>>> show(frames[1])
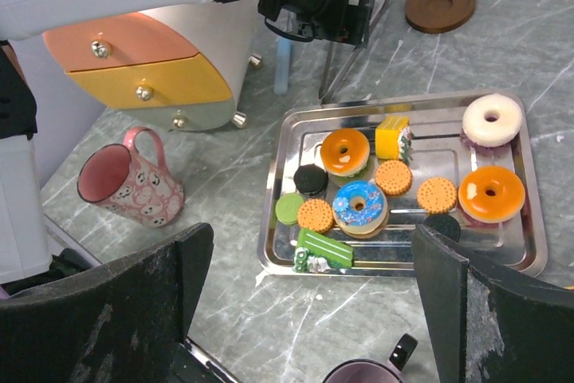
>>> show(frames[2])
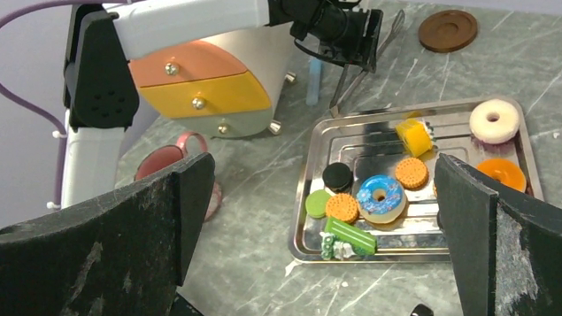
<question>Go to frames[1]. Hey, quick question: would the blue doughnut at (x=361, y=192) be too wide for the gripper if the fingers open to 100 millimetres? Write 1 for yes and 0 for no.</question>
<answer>0</answer>
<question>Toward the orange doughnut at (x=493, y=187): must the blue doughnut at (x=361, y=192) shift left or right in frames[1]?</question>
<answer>Right.</answer>
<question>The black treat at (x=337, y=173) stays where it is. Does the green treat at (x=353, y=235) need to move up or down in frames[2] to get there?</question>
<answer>Up.</answer>
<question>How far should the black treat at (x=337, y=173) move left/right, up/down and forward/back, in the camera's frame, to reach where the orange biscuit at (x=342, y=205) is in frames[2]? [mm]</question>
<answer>8 millimetres right, 40 millimetres down and 41 millimetres back.</answer>
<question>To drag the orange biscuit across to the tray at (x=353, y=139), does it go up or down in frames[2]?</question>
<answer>Up.</answer>
